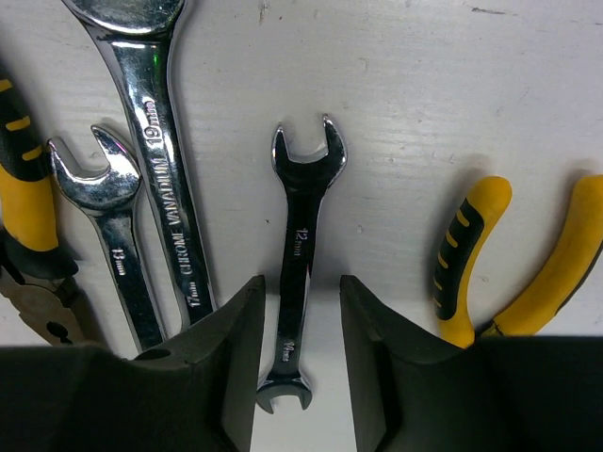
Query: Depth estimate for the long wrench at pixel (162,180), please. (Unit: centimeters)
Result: Around 12.4 cm.
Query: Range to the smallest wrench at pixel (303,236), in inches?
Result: Around 5.3 in.
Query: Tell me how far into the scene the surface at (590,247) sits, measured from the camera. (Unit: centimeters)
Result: Around 12.9 cm.
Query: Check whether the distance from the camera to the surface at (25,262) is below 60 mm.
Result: No.
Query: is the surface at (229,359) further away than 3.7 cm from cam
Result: Yes.
